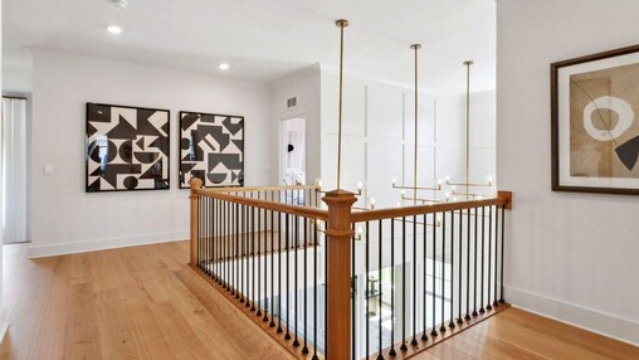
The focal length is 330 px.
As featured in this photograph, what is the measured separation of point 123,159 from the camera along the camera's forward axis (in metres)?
4.62

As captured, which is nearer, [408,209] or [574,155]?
[408,209]

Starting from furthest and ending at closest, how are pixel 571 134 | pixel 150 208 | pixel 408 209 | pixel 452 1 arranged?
pixel 150 208, pixel 452 1, pixel 571 134, pixel 408 209

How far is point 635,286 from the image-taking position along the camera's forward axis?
2.37 meters

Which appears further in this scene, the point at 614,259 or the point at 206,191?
the point at 206,191

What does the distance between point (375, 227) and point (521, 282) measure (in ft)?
9.71

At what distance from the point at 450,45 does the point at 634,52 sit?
2.23 metres

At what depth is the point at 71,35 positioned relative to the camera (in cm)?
368

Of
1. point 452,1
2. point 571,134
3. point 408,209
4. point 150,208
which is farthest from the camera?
point 150,208

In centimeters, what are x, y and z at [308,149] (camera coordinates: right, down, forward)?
(-19, -49, 524)

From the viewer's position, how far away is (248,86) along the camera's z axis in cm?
582

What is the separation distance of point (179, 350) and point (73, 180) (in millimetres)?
3478

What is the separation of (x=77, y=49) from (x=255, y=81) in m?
2.64

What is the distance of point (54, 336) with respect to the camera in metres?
2.21

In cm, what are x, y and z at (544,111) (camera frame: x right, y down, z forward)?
(176, -55, 275)

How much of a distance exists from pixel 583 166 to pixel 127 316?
141 inches

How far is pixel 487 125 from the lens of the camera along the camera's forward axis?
6.99m

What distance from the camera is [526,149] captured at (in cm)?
286

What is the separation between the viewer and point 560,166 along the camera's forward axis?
267cm

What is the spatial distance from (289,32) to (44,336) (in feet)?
11.6

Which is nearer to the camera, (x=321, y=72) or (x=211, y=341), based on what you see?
(x=211, y=341)

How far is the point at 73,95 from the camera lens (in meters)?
4.27

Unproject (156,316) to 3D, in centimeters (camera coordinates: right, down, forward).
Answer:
(-127, 106, 255)
